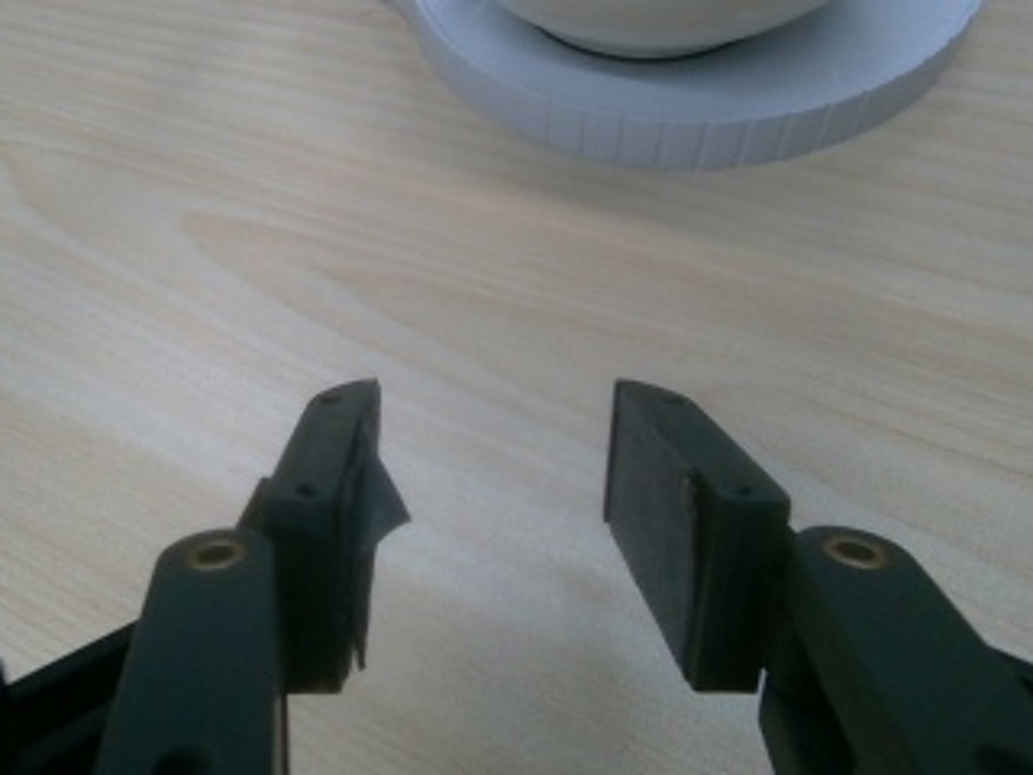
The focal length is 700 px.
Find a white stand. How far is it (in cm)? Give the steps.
Position in the image: (702, 111)
Endpoints: (450, 85), (931, 85)
Size in the image = 931 - 450 = 481 px
Real size: about 13.0 cm
Distance = focal length * real size / size in the image = 700 * 13.0 / 481 = 18.9 cm
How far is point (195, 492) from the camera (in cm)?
15.8
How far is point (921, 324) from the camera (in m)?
0.158
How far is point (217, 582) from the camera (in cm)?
6.4
